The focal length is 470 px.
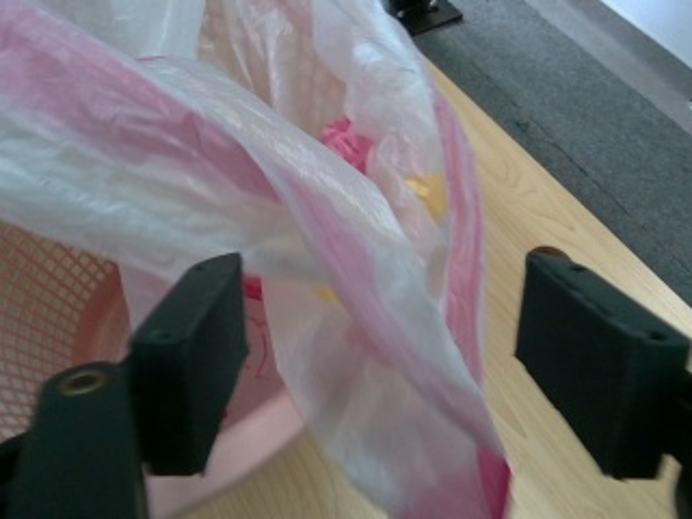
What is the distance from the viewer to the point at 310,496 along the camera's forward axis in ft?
1.152

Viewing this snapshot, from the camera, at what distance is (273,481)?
354 mm

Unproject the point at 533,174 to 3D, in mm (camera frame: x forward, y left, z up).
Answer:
(512, -203, 93)

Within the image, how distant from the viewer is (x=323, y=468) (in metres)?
0.361

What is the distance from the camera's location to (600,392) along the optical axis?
7.6cm

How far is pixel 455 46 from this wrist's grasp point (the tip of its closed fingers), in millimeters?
1637

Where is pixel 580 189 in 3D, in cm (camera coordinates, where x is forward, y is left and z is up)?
(129.7, -64.5, 19.3)

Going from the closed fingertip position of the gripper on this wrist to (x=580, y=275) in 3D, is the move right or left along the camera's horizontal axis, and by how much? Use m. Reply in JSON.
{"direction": "right", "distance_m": 0.037}

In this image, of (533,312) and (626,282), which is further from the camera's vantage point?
(626,282)

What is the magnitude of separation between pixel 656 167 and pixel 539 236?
1.147 m

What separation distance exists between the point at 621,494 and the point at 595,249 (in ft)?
0.729

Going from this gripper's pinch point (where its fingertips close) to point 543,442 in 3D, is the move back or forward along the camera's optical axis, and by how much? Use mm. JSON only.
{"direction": "forward", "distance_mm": 267}

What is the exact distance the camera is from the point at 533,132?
1.383 meters

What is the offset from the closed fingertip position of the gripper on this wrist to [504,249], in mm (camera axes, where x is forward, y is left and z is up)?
(351, -148, 16)

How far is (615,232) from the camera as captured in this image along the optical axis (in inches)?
48.72

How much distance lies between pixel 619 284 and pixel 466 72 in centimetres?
121.0

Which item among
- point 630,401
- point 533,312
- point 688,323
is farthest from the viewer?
point 688,323

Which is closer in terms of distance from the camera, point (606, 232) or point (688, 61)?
point (606, 232)

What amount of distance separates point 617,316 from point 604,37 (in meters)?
1.913

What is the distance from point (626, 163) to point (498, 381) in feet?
4.029

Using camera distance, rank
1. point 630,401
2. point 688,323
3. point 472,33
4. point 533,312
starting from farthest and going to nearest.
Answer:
point 472,33, point 688,323, point 533,312, point 630,401

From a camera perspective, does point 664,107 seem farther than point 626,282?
Yes

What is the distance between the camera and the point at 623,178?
1327 mm

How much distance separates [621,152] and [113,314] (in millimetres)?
1442

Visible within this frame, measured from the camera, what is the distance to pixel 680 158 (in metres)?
1.376

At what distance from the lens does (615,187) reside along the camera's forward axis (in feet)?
4.291

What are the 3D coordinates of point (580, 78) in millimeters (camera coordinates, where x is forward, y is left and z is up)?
(1510, -754, 581)
